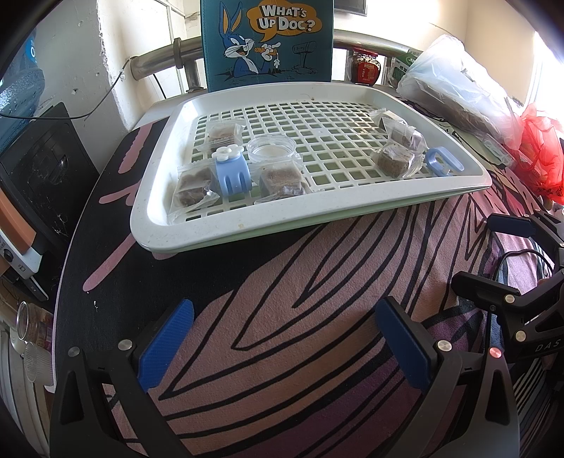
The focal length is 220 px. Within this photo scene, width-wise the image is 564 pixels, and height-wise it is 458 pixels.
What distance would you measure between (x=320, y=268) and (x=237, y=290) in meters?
0.051

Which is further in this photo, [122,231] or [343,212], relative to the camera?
[122,231]

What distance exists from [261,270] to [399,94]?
48.9 centimetres

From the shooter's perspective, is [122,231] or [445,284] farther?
[122,231]

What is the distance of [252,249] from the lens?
0.135 meters

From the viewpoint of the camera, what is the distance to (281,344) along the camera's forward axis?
0.330 feet

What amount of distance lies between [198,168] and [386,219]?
5.59 inches

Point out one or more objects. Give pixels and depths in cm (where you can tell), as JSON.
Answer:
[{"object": "blue cartoon box", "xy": [268, 42]}, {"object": "white slotted tray", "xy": [151, 218], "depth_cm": 10.5}, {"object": "patterned pink cloth", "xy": [317, 282], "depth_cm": 12.2}, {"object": "white flower", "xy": [229, 153], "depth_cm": 13.5}, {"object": "small clear round dish", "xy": [271, 149]}]

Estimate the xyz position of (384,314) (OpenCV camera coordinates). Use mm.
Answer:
(51, 39, 96)

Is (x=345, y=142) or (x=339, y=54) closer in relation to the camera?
(x=345, y=142)

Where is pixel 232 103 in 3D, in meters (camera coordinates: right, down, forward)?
(-0.069, -0.182, 0.250)

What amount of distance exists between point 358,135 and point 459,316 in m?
0.196

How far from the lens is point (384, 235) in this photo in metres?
0.141

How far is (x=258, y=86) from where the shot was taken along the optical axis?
0.811ft

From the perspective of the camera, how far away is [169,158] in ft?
0.500

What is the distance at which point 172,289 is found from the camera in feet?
0.384

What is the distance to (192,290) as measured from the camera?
11.8 centimetres

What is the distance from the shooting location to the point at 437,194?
0.118 metres
